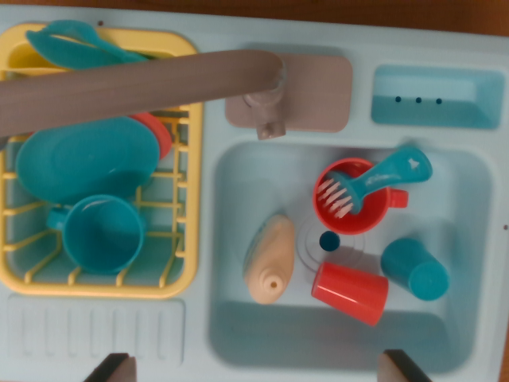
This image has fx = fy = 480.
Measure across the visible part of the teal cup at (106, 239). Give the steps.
Physical size ≈ 5.9 cm
Edge pixels: (80, 201), (126, 266)
Size in the image = √((126 − 80)² + (266 − 201)²) = 80 px
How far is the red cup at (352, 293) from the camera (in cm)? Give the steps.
Physical size ≈ 5.8 cm
Edge pixels: (313, 283), (385, 303)
Size in the image = √((385 − 313)² + (303 − 283)²) = 75 px
Depth = focal length × physical size / size in the image = 480 × 5.8 / 75 = 37.1 cm
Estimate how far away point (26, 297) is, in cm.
34.8
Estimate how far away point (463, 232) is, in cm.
39.1
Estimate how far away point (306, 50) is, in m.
0.327
